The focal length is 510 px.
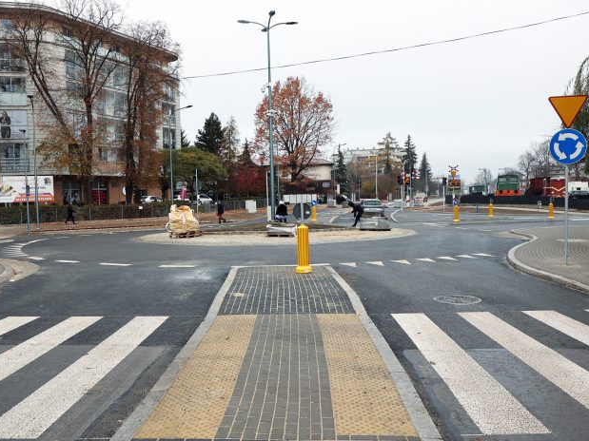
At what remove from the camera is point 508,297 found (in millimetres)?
9092

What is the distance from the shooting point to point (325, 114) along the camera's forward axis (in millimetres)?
57735

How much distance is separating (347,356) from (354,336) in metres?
0.85

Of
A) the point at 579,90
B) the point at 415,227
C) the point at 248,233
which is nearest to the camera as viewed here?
the point at 579,90

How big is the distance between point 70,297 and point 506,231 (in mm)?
20961

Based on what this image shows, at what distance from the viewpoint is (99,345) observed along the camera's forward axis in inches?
250

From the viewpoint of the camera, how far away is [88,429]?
396 centimetres

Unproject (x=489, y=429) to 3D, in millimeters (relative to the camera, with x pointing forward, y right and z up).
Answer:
(3950, 1503, -1611)

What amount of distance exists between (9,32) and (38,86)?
616 centimetres

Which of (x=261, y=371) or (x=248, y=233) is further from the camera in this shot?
(x=248, y=233)

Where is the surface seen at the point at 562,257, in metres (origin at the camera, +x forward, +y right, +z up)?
(13.54, 7.06, -0.97)

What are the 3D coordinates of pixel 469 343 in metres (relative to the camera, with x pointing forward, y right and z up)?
(6.32, 2.16, -1.52)

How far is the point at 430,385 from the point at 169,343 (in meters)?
3.26

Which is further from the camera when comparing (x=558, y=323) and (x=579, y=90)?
(x=579, y=90)

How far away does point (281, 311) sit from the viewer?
7.89 metres

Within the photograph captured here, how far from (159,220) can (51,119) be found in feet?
46.3

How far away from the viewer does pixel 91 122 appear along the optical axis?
38.7 m

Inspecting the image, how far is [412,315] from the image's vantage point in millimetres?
7810

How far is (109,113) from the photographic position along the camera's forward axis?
55.6 m

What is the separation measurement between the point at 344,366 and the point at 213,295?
15.5 feet

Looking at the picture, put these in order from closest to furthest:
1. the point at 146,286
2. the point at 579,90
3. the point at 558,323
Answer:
the point at 558,323 < the point at 146,286 < the point at 579,90

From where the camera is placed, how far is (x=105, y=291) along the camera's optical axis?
10.1 metres

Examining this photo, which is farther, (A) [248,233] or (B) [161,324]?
(A) [248,233]
